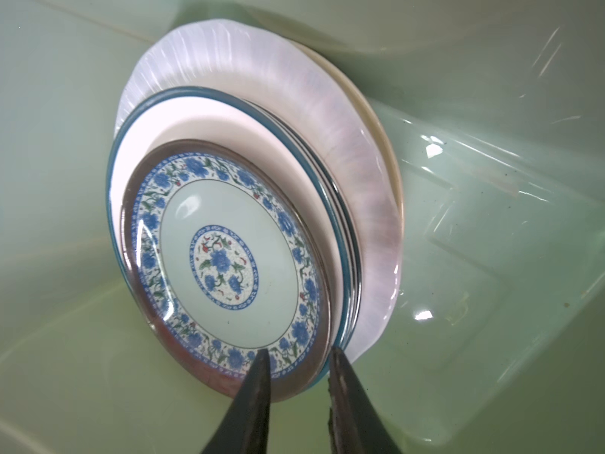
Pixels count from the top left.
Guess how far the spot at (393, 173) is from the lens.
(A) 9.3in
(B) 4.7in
B
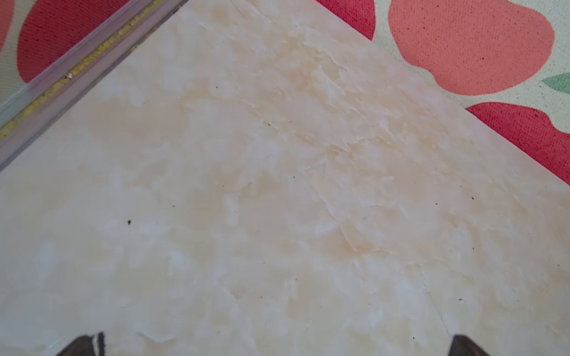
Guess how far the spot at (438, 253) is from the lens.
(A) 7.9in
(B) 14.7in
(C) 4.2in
B
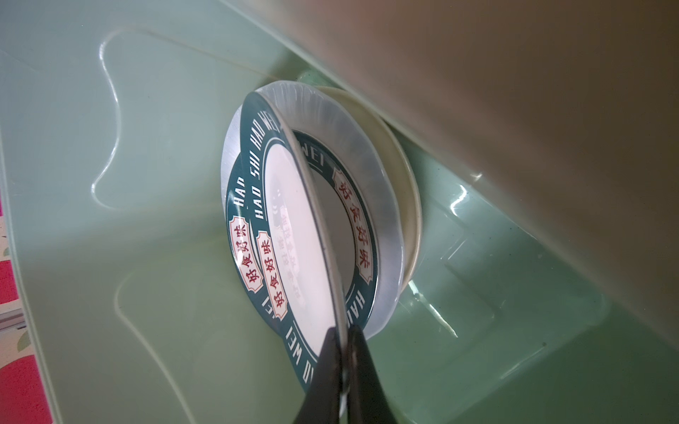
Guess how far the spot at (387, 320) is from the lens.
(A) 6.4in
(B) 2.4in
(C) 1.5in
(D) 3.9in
A
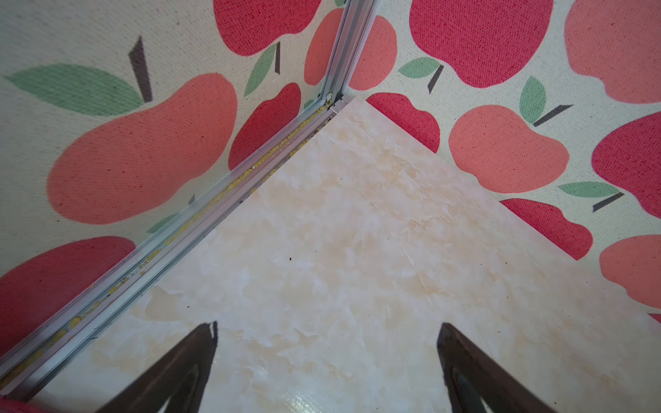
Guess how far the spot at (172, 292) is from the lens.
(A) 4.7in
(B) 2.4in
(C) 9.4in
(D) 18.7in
C
